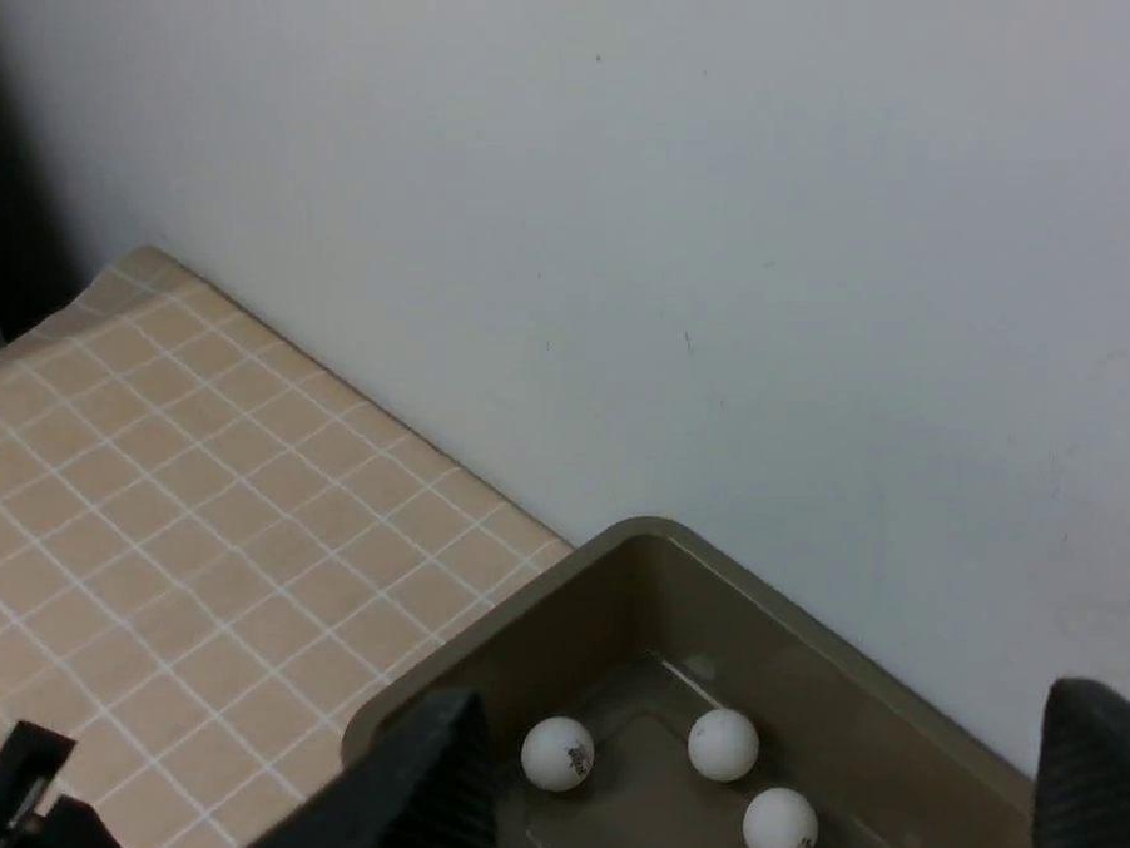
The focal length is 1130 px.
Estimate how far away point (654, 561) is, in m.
0.667
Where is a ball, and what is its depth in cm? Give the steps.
Pixel: (559, 747)
Edges: (558, 717), (558, 791)
Size in pixels = 791 - 717 = 74 px
Real size ≈ 3.9 cm
Depth = focal length × real size / size in pixels = 1130 × 3.9 / 74 = 59.6 cm
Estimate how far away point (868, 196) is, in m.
0.438
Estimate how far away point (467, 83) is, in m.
0.561
